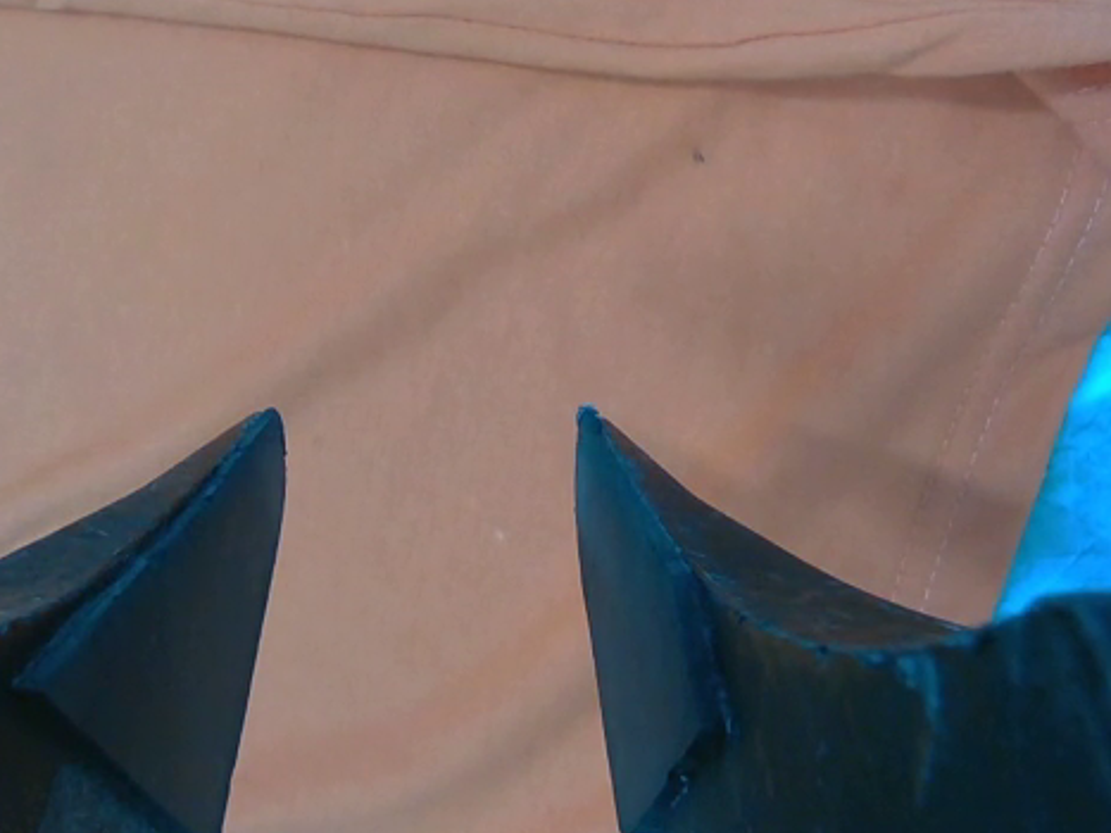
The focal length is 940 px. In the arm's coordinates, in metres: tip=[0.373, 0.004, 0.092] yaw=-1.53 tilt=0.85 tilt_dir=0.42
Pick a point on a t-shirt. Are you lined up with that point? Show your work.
T-shirt: pixel (393, 160)
Going straight down, the gripper lands at: (575, 367)
Error right in the image ≈ -0.048 m
Error up in the image ≈ 0.050 m
Image right, in the arm's axes = (cos(yaw), sin(yaw)) = (cos(-1.53), sin(-1.53)) = (0.041, -0.999)
Image up, in the arm's axes = (-sin(yaw), cos(yaw)) = (0.999, 0.041)
Move = error right × image right + error up × image up = -0.048 × (0.041, -0.999) + 0.050 × (0.999, 0.041) = (0.048, 0.050) m
Target = tip + move = (0.373, 0.004) + (0.048, 0.050) = (0.421, 0.054) m
Length of the move = √(0.048² + 0.050²) = 0.069 m
Lined up (within 0.02 m)? 0.069 ≥ 0.02, so no
